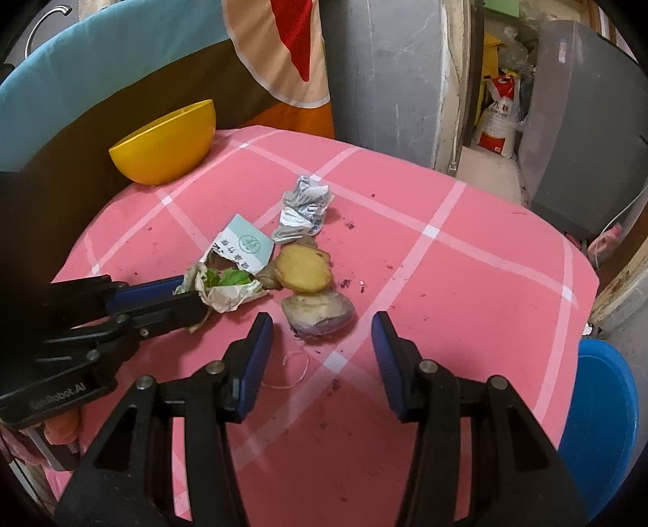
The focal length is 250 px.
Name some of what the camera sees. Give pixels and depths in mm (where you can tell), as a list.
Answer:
- blue plastic bin (600, 426)
- purplish vegetable peel (318, 310): 110 mm

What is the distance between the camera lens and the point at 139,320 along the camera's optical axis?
92 millimetres

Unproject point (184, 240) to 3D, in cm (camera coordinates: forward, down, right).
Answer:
(17.4, -1.3, -10.6)

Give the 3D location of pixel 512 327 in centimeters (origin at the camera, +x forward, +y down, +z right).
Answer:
(9.6, 3.6, 9.9)

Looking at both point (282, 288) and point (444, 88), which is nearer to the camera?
point (282, 288)

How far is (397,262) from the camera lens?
0.142 meters

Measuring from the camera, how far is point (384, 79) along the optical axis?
0.442 metres

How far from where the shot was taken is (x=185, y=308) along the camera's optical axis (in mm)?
110

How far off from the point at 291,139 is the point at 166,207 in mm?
146

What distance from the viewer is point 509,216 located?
0.476ft

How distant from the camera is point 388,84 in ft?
1.464

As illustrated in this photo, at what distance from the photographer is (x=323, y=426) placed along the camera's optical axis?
0.091 meters

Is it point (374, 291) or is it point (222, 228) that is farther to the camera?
point (222, 228)

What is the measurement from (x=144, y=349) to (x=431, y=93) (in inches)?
24.02

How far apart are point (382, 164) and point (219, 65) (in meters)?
0.279

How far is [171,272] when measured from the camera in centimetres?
15.7

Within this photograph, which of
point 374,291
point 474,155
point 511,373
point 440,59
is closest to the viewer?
point 511,373

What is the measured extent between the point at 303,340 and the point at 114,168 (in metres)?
0.320
